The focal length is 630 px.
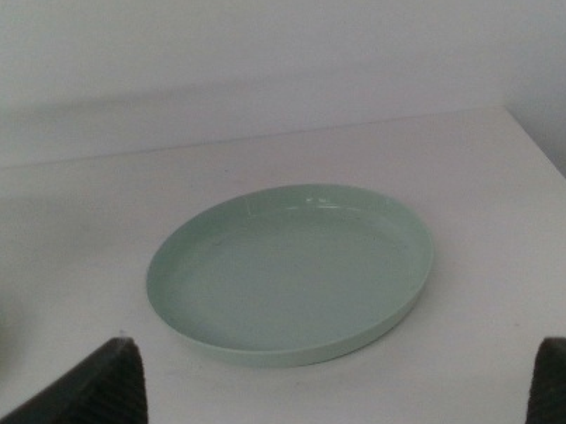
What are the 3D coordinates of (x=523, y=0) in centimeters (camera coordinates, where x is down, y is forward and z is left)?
(-19.3, 57.8, -22.0)

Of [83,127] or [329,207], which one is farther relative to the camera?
[83,127]

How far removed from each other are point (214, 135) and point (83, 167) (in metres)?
0.130

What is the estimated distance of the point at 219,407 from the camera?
33.7 cm

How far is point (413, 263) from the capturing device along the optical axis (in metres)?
0.413

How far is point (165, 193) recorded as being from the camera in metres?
0.557

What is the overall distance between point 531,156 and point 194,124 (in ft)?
1.049

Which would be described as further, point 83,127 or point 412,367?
point 83,127

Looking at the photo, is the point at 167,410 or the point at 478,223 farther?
the point at 478,223

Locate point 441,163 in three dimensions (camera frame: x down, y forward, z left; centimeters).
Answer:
(-4.2, 54.4, -13.7)

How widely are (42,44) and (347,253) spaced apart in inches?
14.10

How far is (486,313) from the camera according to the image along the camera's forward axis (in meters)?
0.373

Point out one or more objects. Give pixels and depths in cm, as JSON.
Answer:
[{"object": "pale green bowl", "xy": [292, 273], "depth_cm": 42.7}]

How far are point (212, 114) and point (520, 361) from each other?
0.397 meters

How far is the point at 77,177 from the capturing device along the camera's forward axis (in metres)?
0.604

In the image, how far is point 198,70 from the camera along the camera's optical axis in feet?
2.001

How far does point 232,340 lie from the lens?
1.235 ft

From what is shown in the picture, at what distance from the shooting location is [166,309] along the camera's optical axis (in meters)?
0.400
